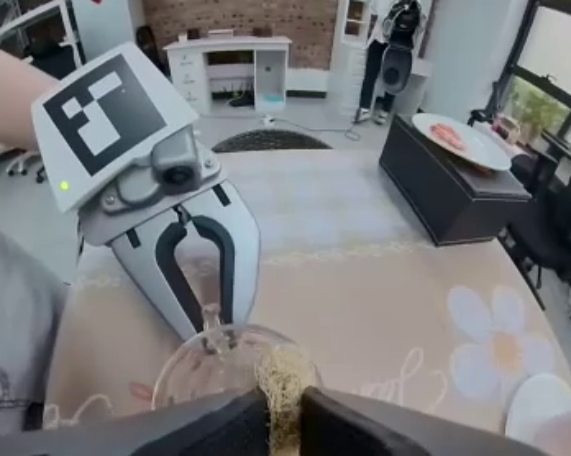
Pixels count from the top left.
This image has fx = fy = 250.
Q1. Which is farther out, point x=214, y=118 or point x=291, y=401?
A1. Point x=214, y=118

Q2. which is nearer, point x=225, y=307 or point x=245, y=100
A2. Point x=225, y=307

Q3. Camera-to-point x=207, y=130 range in m?
A3. Approx. 2.35m

Q4. Tell me if point x=204, y=76 is farther away than point x=179, y=210.
A4. Yes

